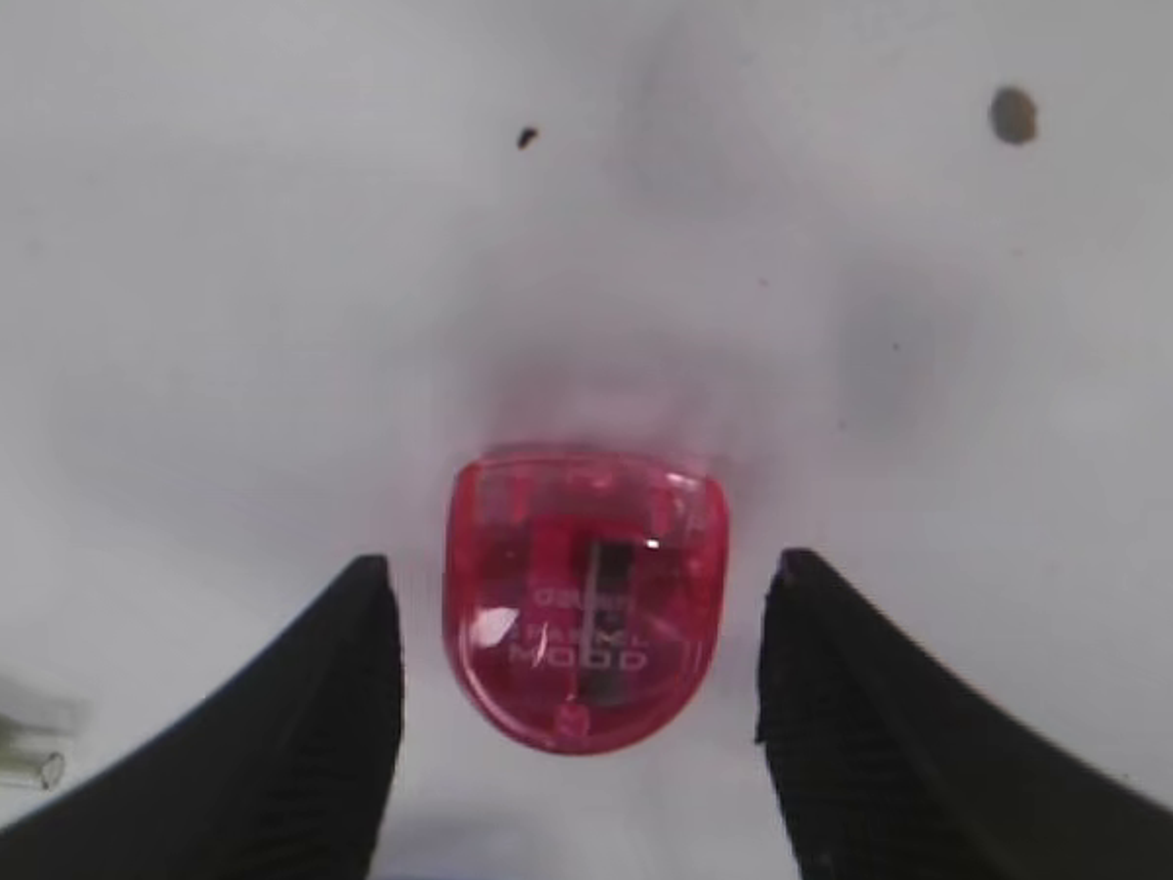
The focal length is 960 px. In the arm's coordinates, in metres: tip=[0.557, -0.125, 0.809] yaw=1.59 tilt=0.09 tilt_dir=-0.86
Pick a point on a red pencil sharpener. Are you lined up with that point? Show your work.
Red pencil sharpener: pixel (585, 597)
Where the gripper would land: (575, 580)
Gap right in the image ≈ 0.001 m
Gap up in the image ≈ -0.002 m
Image right, in the arm's axes = (cos(yaw), sin(yaw)) = (cos(1.59), sin(1.59)) = (-0.019, 1.000)
Image up, in the arm's axes = (-sin(yaw), cos(yaw)) = (-1.000, -0.019)
Move = gap right × image right + gap up × image up = 0.001 × (-0.019, 1.000) + (-0.002) × (-1.000, -0.019) = (0.002, 0.001) m
Goal = tip + move = (0.557, -0.125) + (0.002, 0.001) = (0.559, -0.124) m
Length of the move = √(0.002² + 0.001²) = 0.002 m
Lined up (within 0.02 m)? 0.002 < 0.02, so yes
